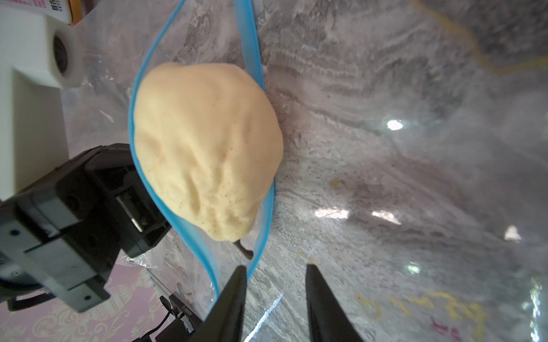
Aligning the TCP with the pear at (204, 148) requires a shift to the left.
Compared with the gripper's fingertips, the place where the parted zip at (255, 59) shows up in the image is higher.
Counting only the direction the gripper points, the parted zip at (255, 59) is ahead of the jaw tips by 66 millimeters.
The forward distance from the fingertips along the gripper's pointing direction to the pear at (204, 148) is 9 millimeters.
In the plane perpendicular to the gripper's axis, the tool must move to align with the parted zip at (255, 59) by 13 millimeters to the left and 91 millimeters up.
